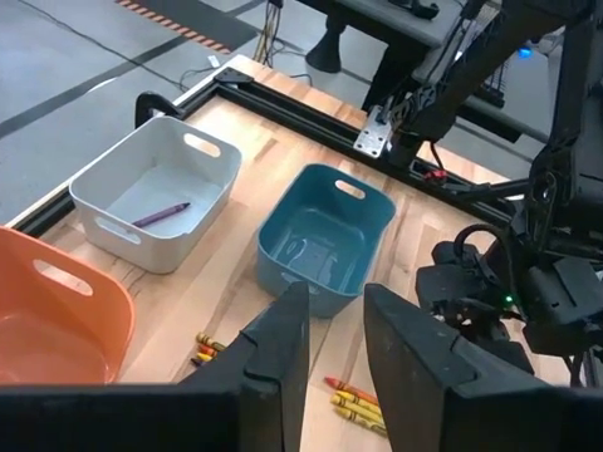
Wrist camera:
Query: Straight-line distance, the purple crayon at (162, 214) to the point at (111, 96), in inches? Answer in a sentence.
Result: distance from the purple crayon at (162, 214) to the point at (111, 96) is roughly 70.0 inches
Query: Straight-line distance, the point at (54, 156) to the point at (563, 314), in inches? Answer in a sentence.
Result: distance from the point at (54, 156) to the point at (563, 314) is roughly 72.8 inches
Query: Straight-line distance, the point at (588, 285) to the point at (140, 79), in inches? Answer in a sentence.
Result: distance from the point at (588, 285) to the point at (140, 79) is roughly 90.5 inches
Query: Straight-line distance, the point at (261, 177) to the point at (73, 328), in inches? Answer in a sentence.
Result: distance from the point at (261, 177) to the point at (73, 328) is roughly 14.0 inches
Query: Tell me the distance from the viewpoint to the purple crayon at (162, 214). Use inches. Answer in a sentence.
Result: In this image, the depth of the purple crayon at (162, 214) is roughly 21.4 inches.
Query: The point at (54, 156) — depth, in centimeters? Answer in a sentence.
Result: In camera coordinates, the point at (54, 156) has a depth of 166.4 centimeters.
